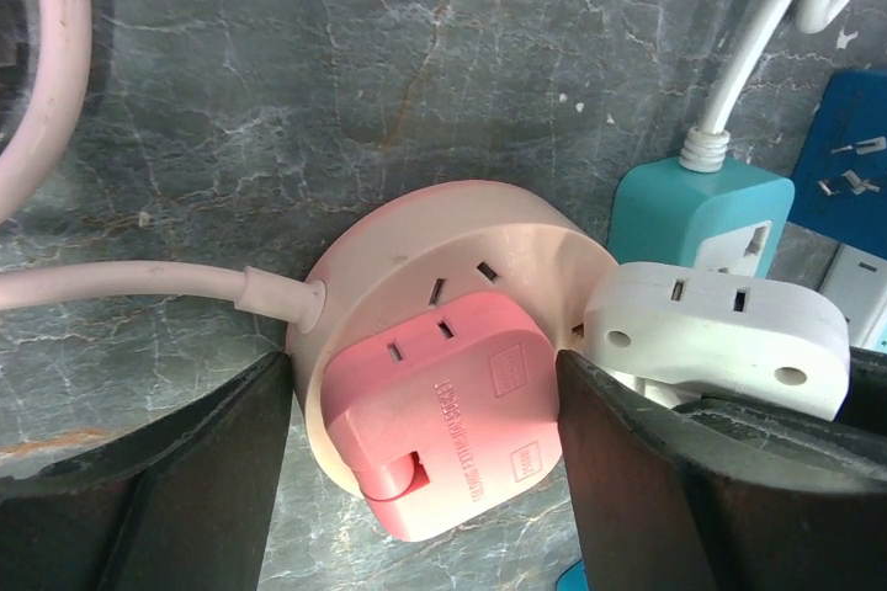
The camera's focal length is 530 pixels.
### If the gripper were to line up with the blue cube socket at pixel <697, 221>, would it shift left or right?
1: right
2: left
1: right

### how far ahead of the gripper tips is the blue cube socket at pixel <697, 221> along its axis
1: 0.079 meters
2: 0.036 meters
2: 0.036 meters

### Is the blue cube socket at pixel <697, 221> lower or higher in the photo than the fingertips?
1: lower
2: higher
2: higher

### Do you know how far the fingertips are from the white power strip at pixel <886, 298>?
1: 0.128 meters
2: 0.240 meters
2: 0.240 meters

